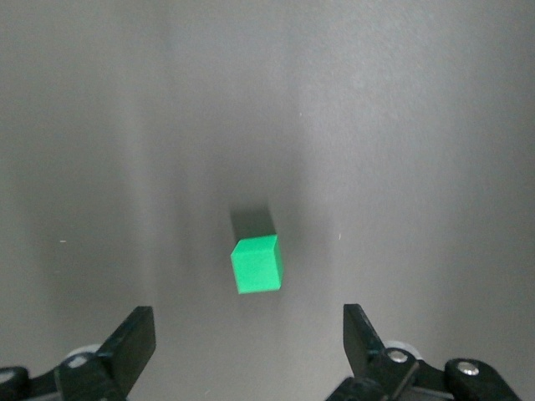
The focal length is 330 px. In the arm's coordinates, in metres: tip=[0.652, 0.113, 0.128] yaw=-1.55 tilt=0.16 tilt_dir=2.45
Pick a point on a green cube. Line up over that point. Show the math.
Green cube: at (257, 263)
Where the gripper would land: (269, 256)
Error right in the picture ≈ -0.010 m
Error up in the picture ≈ -0.006 m
Picture right, in the arm's axes = (cos(yaw), sin(yaw)) = (cos(-1.55), sin(-1.55)) = (0.021, -1.000)
Picture up, in the arm's axes = (-sin(yaw), cos(yaw)) = (1.000, 0.021)
Move = error right * picture right + error up * picture up = -0.010 * (0.021, -1.000) + (-0.006) * (1.000, 0.021) = (-0.006, 0.010) m
New position = tip + move = (0.652, 0.113) + (-0.006, 0.010) = (0.646, 0.123) m
Length of the move = sqrt((-0.006)^2 + 0.010^2) = 0.012 m
Lined up already (within 0.02 m)? 0.012 < 0.02, so yes
